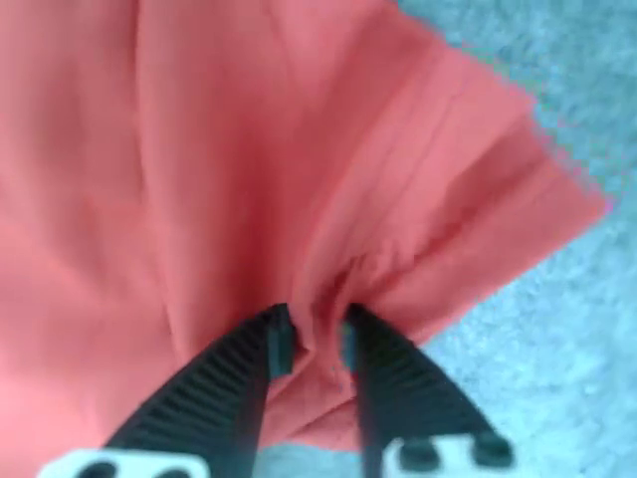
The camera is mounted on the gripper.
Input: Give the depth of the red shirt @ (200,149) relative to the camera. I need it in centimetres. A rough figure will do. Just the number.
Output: 11
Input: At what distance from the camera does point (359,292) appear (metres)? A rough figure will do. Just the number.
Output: 0.12
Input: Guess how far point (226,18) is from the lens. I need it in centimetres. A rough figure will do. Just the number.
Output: 10
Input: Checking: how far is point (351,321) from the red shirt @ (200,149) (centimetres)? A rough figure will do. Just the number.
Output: 6
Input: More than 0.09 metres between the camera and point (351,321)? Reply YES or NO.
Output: YES
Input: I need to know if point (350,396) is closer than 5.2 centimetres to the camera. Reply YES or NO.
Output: NO
